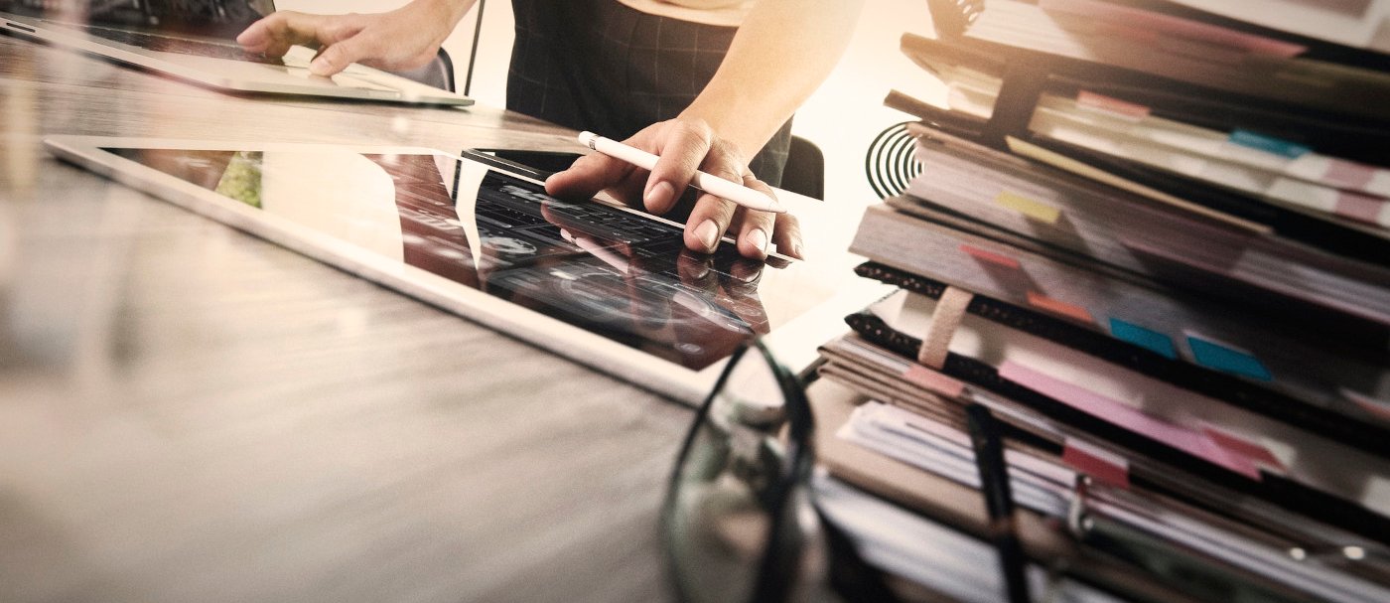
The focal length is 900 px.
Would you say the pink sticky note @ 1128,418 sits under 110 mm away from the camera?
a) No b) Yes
a)
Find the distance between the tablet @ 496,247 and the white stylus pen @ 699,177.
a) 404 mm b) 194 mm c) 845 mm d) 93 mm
b)
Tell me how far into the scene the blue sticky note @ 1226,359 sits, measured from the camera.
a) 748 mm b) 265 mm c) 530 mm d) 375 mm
b)
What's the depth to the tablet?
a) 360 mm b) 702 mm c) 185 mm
a)
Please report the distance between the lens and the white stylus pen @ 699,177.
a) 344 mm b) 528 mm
b)
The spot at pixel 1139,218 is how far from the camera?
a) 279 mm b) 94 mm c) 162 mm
a)
